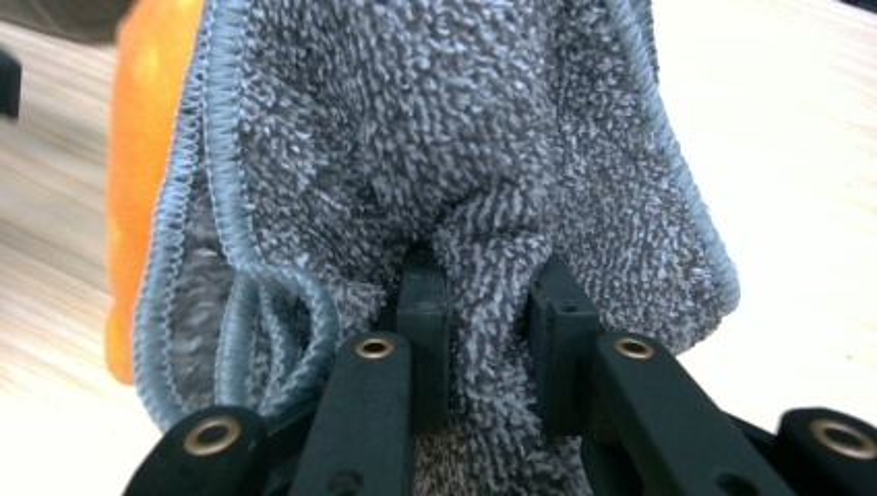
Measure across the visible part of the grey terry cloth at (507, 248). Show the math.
Real size ~ 12.5 cm
Opposite edges: (152, 248), (722, 248)
Apparent size = 722 - 152 = 570 px
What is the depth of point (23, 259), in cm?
17.0
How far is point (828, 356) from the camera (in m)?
0.182
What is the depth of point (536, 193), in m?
0.089
